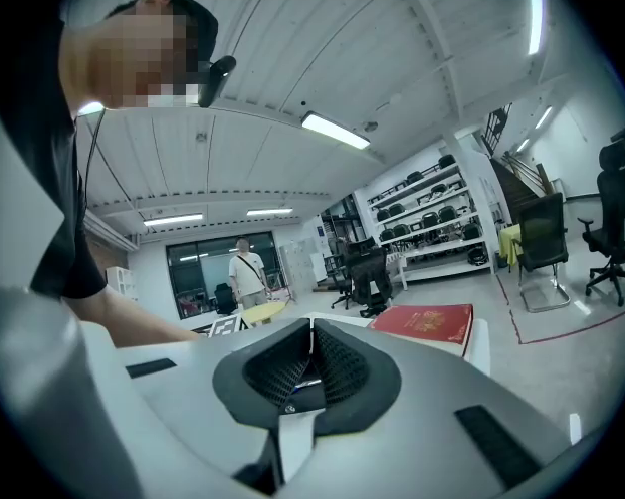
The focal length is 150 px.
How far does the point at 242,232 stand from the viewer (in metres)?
4.85

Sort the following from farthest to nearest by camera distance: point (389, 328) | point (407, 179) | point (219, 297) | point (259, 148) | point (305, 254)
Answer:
point (305, 254) → point (219, 297) → point (407, 179) → point (259, 148) → point (389, 328)

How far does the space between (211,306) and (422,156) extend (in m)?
10.35

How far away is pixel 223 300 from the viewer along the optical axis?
3.78 metres

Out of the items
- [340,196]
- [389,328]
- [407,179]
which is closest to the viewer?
[389,328]

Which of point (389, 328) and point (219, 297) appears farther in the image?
point (219, 297)

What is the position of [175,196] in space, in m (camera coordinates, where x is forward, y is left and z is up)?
(2.226, 2.639, 1.009)

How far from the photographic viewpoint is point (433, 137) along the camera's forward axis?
6.886 ft

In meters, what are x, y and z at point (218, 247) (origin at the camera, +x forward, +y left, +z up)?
(4.509, 3.077, 0.054)

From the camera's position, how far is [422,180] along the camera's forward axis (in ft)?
7.15

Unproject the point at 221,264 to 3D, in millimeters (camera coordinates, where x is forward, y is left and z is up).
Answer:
(4468, 2935, -500)

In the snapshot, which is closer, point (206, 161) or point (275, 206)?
point (206, 161)

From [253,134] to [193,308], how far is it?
477.5 cm

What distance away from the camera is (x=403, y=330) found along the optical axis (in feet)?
1.12

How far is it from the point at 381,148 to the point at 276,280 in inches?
194.05

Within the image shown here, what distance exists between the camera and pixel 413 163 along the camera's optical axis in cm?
585.0

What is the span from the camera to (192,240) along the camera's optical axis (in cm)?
397.4

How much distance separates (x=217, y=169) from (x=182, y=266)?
11.102ft

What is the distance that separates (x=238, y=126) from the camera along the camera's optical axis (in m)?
1.48

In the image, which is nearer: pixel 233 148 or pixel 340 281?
pixel 233 148

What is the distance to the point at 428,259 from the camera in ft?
10.36

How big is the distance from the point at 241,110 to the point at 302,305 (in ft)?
13.37

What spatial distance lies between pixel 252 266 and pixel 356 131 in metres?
2.82
